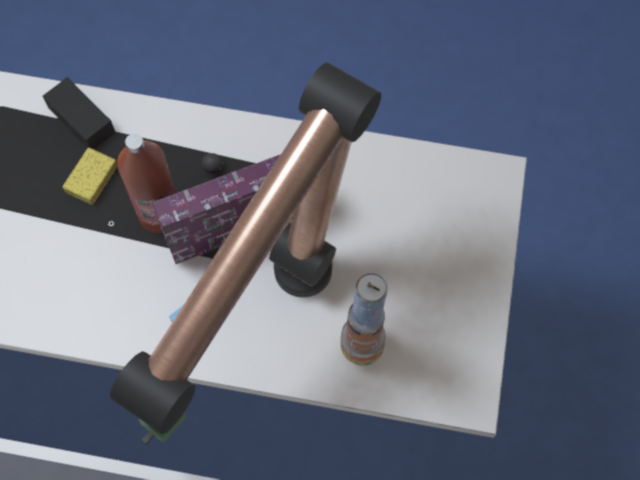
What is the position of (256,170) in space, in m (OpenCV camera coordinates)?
(-0.119, -0.130, 1.795)

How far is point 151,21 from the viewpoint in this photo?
3189mm

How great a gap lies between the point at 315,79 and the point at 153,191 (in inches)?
18.41

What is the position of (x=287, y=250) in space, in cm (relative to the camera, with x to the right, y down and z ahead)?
(-6.1, 2.0, 180.2)

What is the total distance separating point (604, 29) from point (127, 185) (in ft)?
6.637

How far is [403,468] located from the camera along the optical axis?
2.638m

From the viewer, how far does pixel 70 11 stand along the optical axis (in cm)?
320.1

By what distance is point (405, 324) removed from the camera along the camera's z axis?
74.15 inches

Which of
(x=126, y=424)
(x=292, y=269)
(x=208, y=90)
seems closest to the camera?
(x=292, y=269)

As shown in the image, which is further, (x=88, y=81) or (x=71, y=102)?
(x=88, y=81)

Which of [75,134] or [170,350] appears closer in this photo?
[170,350]

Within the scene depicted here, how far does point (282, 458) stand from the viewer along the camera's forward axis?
8.678 feet

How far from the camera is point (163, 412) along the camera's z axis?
1.426 metres

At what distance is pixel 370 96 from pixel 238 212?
475 mm

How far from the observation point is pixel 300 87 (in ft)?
10.162

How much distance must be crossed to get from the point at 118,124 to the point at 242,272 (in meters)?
0.734

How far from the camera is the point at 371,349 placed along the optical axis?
1.791 meters
